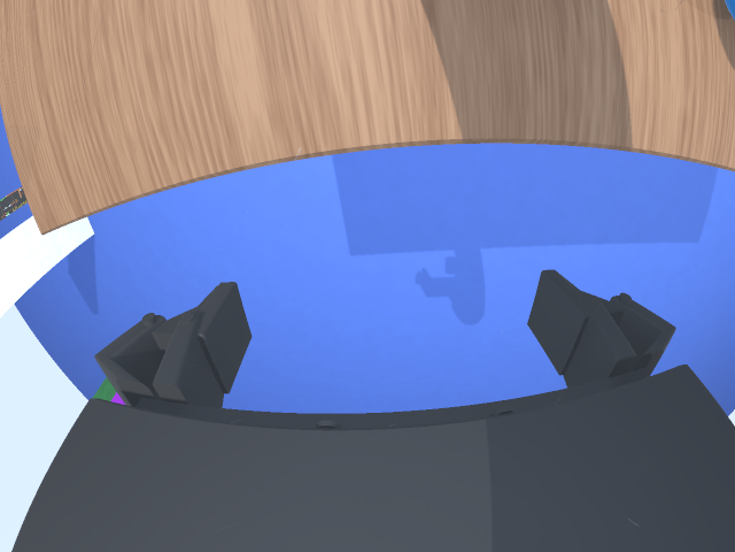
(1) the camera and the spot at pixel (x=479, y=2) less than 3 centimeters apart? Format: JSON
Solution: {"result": false}
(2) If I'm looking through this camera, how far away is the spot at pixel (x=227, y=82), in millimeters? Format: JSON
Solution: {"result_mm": 83}
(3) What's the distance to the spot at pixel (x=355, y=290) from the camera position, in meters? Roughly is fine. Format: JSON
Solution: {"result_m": 1.22}
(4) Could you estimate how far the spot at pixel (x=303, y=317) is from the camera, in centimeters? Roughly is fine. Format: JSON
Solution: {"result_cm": 134}
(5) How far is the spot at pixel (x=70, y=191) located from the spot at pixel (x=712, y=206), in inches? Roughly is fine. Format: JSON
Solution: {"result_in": 73}
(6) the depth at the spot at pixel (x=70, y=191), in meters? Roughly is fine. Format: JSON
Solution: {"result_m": 0.11}
